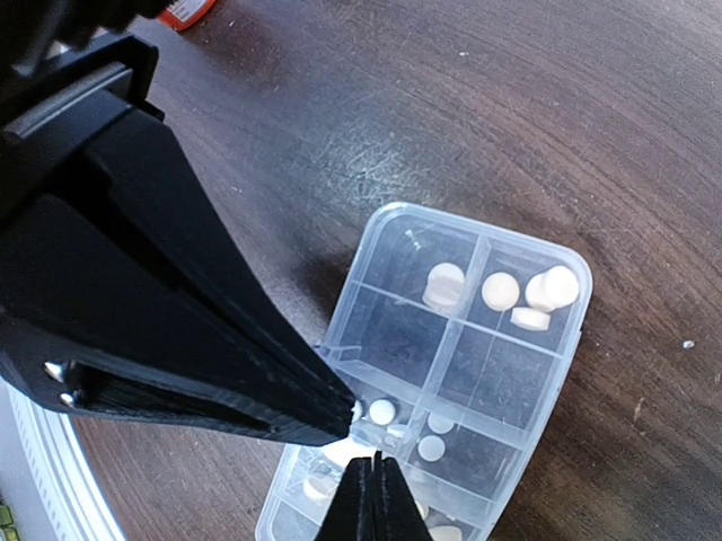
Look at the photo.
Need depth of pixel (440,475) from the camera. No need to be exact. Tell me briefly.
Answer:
Approximately 104 mm.
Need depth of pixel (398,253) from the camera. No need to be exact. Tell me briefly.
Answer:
122 mm or so.
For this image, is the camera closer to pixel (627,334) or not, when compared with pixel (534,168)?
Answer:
yes
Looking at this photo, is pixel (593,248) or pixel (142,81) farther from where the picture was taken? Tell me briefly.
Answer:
Looks like pixel (593,248).
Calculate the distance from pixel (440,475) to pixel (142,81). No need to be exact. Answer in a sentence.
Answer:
The distance is about 140 mm.
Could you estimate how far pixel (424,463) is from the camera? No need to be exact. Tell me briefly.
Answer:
107 mm.
